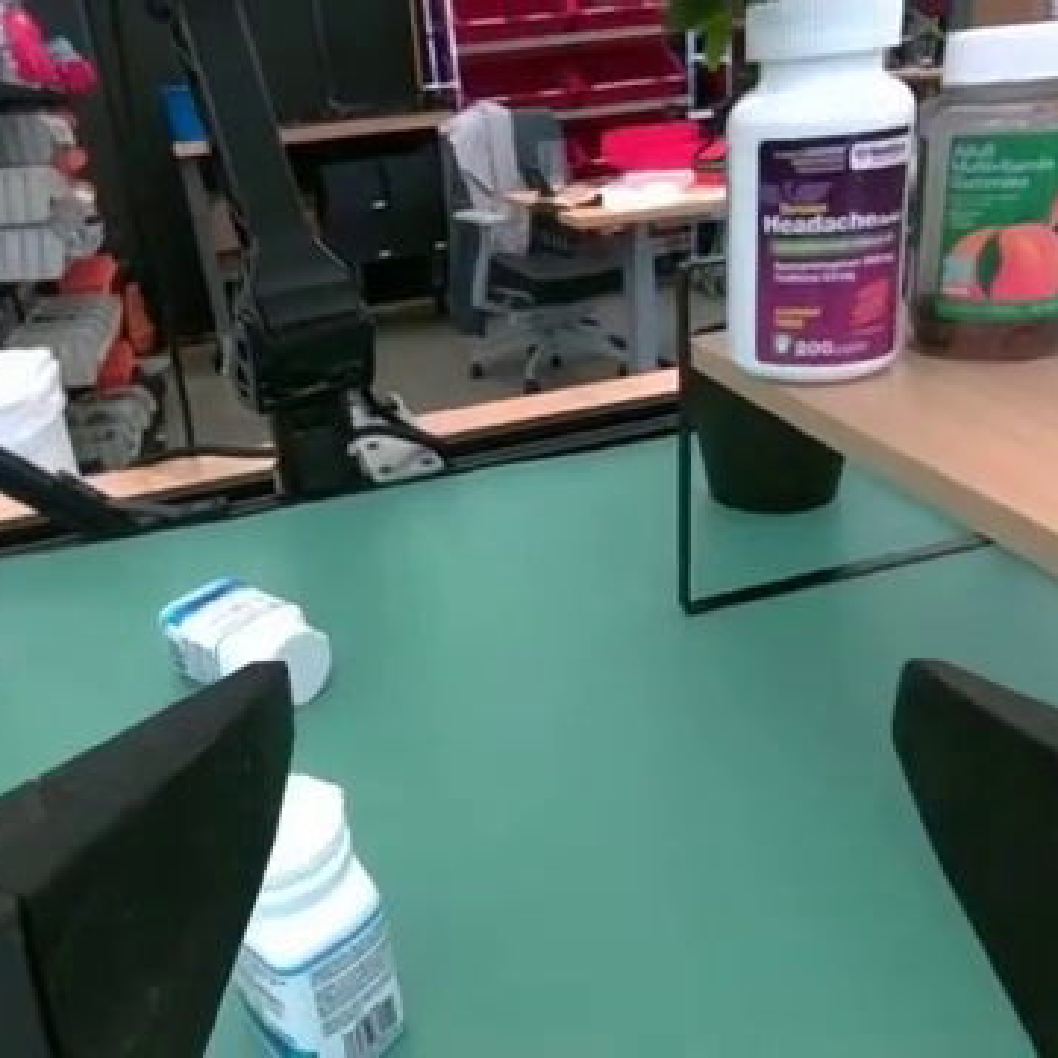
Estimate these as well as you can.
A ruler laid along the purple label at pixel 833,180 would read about 8 cm.
